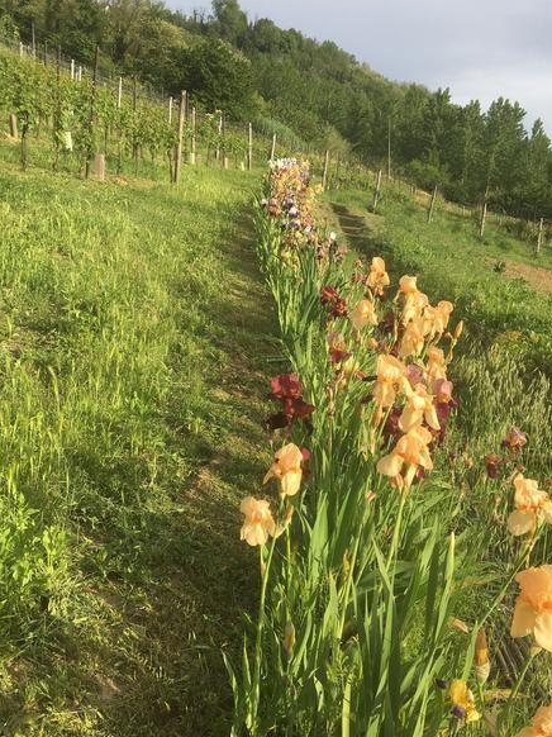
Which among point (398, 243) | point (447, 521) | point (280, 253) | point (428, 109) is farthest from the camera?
point (428, 109)

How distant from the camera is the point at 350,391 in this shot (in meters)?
3.42

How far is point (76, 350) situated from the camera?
445 centimetres

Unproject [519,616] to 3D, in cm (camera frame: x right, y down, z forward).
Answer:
(44, 45, 113)

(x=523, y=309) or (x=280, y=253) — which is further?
(x=523, y=309)

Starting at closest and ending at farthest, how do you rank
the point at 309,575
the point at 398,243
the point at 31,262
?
1. the point at 309,575
2. the point at 31,262
3. the point at 398,243

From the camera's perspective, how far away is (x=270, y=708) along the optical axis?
183cm

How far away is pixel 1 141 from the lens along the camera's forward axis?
600 inches

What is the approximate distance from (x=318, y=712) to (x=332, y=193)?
27873 millimetres

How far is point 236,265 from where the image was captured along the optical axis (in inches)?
341

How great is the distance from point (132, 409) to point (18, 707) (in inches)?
80.6

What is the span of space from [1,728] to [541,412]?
160 inches

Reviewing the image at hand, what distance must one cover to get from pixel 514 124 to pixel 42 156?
138 feet

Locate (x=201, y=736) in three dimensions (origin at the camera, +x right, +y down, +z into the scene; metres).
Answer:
(-0.23, 1.12, 1.94)

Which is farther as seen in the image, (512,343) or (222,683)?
(512,343)

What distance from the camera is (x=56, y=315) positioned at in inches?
196

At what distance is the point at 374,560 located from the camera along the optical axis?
7.29 ft

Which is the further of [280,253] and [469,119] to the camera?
[469,119]

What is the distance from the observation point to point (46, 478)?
286 centimetres

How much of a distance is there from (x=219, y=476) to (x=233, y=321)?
298 cm

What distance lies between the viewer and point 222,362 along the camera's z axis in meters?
5.20

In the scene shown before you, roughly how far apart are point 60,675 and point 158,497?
1.16 m

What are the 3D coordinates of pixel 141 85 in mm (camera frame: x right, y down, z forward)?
(-9095, -19133, 44981)
